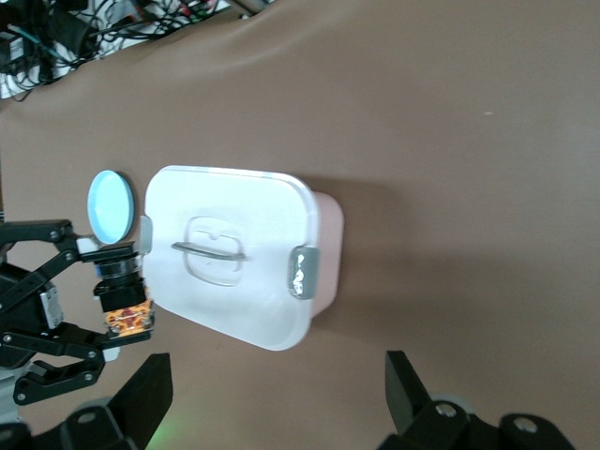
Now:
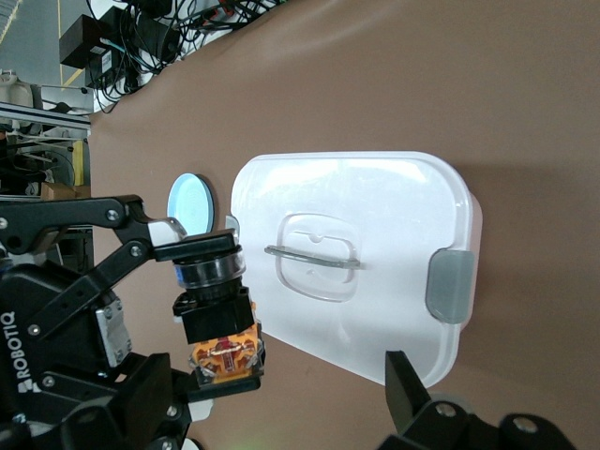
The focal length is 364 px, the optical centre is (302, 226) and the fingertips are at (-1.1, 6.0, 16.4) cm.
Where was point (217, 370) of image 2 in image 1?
[122, 328]
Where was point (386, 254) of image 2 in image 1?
[262, 249]
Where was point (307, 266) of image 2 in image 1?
[205, 259]
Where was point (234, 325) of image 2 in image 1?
[133, 300]
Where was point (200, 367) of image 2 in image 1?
[110, 326]
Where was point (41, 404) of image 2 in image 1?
[1, 353]
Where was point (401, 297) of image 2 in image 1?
[272, 282]
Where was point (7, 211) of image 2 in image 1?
out of view
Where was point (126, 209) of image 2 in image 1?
[62, 230]
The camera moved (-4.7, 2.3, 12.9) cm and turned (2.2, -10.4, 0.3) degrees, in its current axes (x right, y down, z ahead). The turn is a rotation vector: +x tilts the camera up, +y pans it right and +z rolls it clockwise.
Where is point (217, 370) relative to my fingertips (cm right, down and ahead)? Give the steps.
In image 1: (122, 328)
Lens distortion: small
Without the rotation = (122, 328) rotated by (-2.2, 10.4, -0.3) degrees = (197, 336)
Parallax in y = 336 − 370 = -34 px
Pixels from centre = 336 − 226 = 110 px
Depth = (focal length × move down − pixels from centre × move ahead) ÷ parallax = (364 × 2.3 − 110 × 12.9) ÷ (-34) = (837.2 − 1419) ÷ (-34) = -581.8 ÷ (-34) = 17.1 cm
Right of the camera = (x − centre x) × depth ÷ focal length = (217 − 302) × 17.1 ÷ 364 = -4.0 cm
Down from the camera = (y − centre y) × depth ÷ focal length = (370 − 226) × 17.1 ÷ 364 = 6.8 cm
From the fingertips = (right, down, depth) − fingertips = (-4.0, 6.8, 17.1) − (-1.1, 6.0, 16.4) = (-2.9, 0.8, 0.7) cm
Would the fingertips close on that exact spot? maybe
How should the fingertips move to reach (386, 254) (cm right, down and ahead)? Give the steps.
In image 1: (262, 249)
Lens distortion: small
Without the rotation = (262, 249) rotated by (-2.2, 10.4, -0.3) degrees = (328, 263)
Parallax in x = 328 − 386 = -58 px
Pixels from centre = 328 − 302 = 26 px
Depth = (focal length × move right − pixels from centre × move ahead) ÷ parallax = (364 × (-4.7) − 26 × 12.9) ÷ (-58) = (-1710.8 − 335.4) ÷ (-58) = -2046.2 ÷ (-58) = 35.3 cm
Right of the camera = (x − centre x) × depth ÷ focal length = (386 − 302) × 35.3 ÷ 364 = 8.1 cm
Down from the camera = (y − centre y) × depth ÷ focal length = (254 − 226) × 35.3 ÷ 364 = 2.7 cm
From the fingertips = (right, down, depth) − fingertips = (8.1, 2.7, 35.3) − (-1.1, 6.0, 16.4) = (9.2, -3.3, 18.9) cm
Would the fingertips close on that exact spot? no
